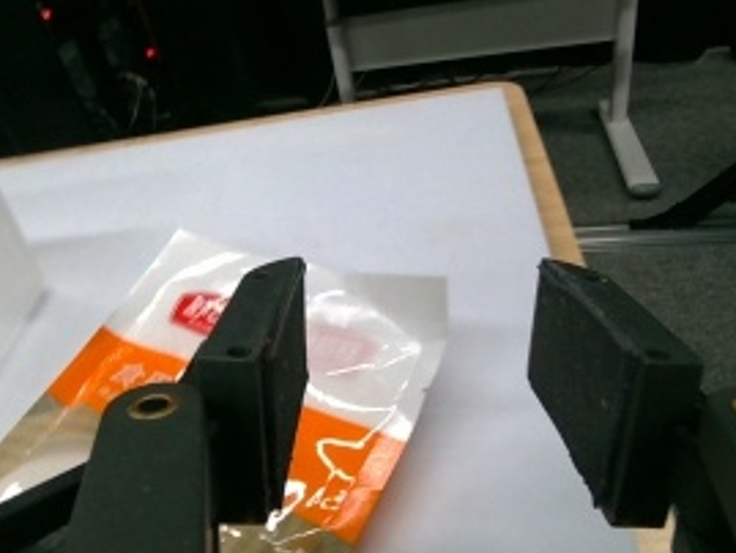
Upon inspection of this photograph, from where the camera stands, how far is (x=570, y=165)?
1.574 meters

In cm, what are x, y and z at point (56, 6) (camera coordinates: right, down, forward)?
(-86.5, -74.8, 164.8)

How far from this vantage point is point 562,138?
5.543 feet

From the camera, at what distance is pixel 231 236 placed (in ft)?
1.137

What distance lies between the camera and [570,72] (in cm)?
200.4

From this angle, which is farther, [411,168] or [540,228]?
[411,168]

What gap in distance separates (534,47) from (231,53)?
0.836 meters

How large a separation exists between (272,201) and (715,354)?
3.197 ft

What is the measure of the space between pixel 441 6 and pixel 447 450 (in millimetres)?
1575

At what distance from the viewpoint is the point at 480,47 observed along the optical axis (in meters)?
1.624

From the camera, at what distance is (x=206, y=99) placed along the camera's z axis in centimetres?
191.3

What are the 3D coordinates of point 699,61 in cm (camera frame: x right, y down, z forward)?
(106.3, -69.0, 190.5)

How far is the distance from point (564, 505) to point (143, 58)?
6.899 ft

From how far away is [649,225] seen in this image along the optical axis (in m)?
1.326

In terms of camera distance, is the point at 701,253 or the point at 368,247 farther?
the point at 701,253

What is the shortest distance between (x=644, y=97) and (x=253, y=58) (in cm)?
117.7

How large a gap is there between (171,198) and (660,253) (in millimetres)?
1153

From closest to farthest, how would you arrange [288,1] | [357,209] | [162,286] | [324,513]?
[324,513] < [162,286] < [357,209] < [288,1]

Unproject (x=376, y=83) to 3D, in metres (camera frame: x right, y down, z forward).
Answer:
(0.025, -0.576, 1.783)

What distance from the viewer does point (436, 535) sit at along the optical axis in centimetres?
18.8

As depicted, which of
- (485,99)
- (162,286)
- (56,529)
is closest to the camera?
(56,529)

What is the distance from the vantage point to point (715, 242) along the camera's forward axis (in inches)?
49.86

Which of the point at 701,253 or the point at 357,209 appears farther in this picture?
the point at 701,253
